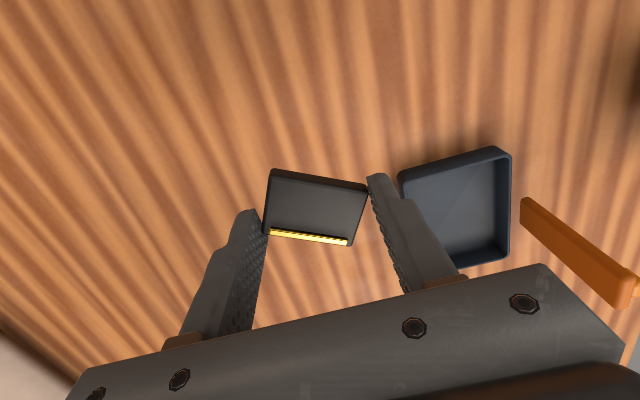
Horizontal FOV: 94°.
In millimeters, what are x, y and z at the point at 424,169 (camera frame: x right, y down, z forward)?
(81, -24, 233)

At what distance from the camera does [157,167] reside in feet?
0.777

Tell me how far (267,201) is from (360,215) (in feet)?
0.149

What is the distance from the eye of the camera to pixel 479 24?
0.196 meters

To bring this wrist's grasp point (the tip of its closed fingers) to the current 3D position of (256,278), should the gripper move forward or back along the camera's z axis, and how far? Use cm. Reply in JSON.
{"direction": "back", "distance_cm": 2.5}

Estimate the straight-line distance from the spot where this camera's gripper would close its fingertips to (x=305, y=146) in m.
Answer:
0.091

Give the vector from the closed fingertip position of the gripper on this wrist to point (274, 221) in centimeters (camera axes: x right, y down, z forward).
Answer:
(-2.0, 0.6, -0.8)

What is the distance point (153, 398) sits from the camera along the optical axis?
0.203 ft

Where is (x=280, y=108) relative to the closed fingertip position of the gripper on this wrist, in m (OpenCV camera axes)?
(-0.026, -0.071, 0.063)

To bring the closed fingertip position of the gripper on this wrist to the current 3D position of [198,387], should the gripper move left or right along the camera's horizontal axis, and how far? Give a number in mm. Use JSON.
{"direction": "left", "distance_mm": 22}

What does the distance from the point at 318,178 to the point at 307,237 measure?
3.0 centimetres

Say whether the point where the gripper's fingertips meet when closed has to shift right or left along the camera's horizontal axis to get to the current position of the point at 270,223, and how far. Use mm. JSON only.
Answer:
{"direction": "left", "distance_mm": 22}

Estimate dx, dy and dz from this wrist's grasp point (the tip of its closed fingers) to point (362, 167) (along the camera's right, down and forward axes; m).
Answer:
(0.037, -0.031, 0.089)

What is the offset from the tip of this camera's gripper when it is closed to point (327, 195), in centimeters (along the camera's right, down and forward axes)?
(0.6, -0.6, -1.4)

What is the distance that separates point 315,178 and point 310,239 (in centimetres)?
3.1

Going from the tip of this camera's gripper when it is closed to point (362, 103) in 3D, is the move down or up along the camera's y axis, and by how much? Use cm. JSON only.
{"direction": "up", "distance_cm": 7.4}

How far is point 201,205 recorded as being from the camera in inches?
10.05

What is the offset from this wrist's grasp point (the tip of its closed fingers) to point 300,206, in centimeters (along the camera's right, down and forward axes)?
(-0.7, -0.1, -1.2)

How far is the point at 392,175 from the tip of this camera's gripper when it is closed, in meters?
0.115

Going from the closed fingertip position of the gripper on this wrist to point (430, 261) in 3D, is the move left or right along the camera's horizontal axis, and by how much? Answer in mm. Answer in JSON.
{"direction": "right", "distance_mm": 35}
